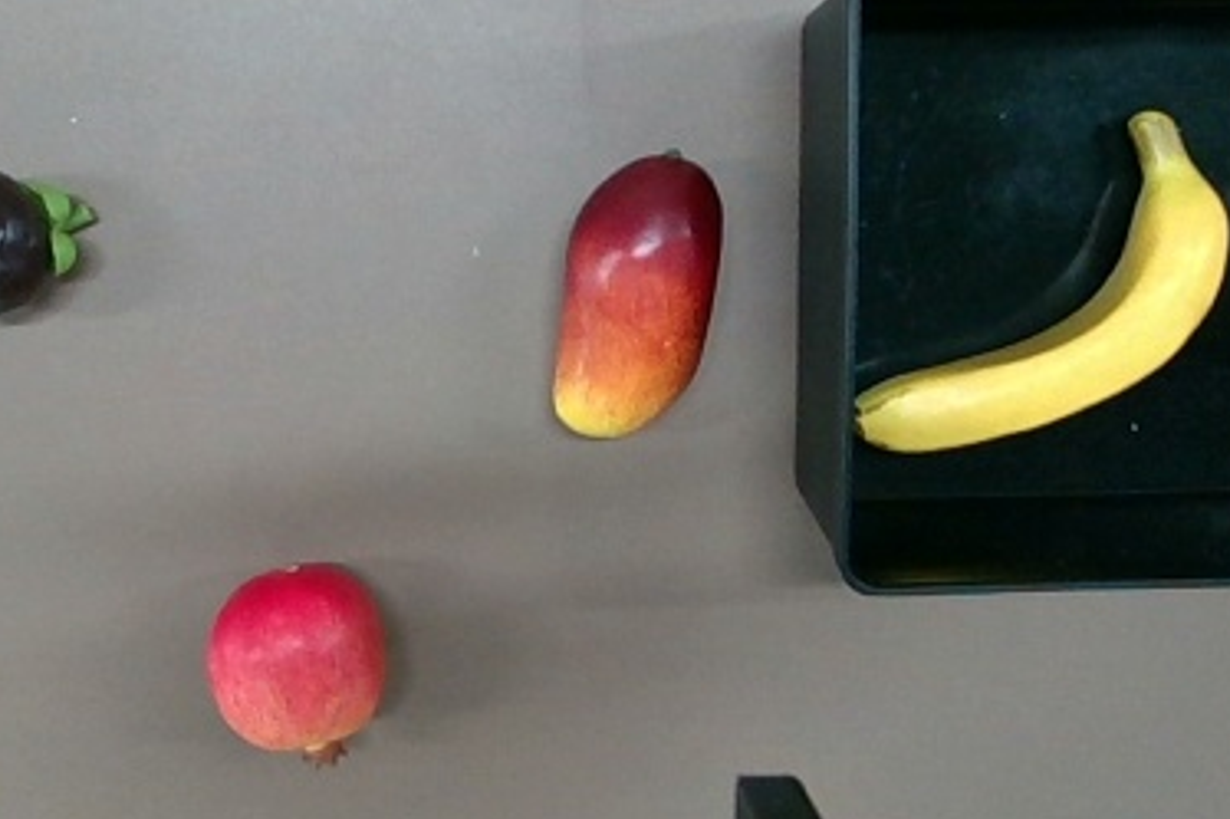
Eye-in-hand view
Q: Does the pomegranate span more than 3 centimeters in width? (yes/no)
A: Yes
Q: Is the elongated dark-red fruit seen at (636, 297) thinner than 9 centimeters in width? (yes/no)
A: Yes
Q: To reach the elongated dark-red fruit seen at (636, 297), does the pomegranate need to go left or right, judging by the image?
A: right
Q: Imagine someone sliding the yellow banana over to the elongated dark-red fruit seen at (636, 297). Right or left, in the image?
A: left
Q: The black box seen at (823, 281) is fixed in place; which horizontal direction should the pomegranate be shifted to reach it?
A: right
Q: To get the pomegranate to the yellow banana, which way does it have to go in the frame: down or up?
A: up
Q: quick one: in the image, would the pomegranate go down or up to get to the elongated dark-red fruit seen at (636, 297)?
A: up
